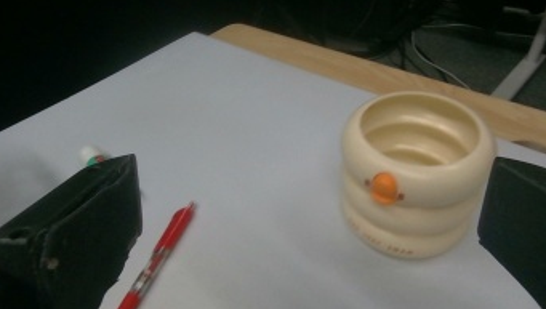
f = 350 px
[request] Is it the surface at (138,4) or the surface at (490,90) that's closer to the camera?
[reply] The surface at (138,4) is closer to the camera.
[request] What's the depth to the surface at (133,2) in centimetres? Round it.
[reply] It's about 75 cm away.
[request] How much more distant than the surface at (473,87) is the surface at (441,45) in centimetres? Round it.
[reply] Depth difference is 25 cm.
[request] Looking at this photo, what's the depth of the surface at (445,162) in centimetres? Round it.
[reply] Close to 27 cm.
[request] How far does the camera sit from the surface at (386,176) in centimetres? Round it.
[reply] I'd say 22 cm.
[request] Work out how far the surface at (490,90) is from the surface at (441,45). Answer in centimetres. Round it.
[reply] Close to 40 cm.
